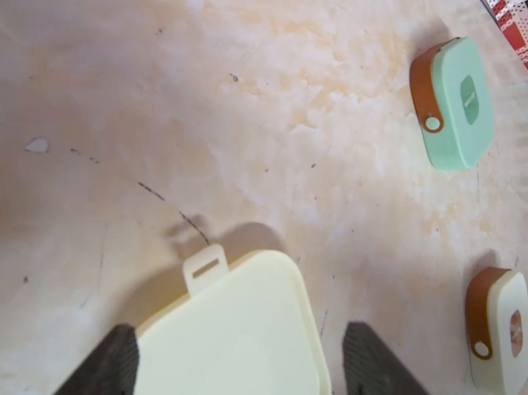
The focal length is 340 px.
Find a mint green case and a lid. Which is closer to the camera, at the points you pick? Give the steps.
Mint green case: pixel (456, 145), depth ≈ 29.9 cm
Lid: pixel (232, 383), depth ≈ 16.4 cm
Comparison: 16.4 < 29.9
Answer: lid
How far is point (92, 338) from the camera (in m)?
0.131
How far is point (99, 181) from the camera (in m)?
0.137
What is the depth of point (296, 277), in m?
0.190
